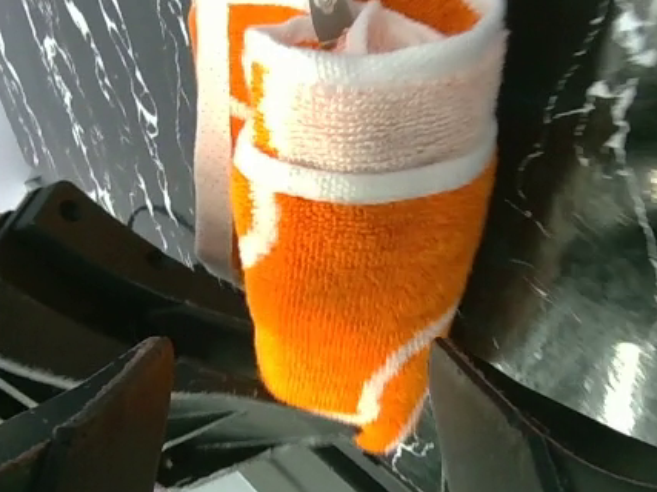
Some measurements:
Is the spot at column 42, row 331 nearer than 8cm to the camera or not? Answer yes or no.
no
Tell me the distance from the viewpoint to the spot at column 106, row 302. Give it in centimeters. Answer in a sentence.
I'd say 20.0cm.
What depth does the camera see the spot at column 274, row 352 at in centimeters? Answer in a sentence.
The camera is 16.4cm from the spot at column 274, row 352.
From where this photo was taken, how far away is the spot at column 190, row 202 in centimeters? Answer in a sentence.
It's 32.5cm away.
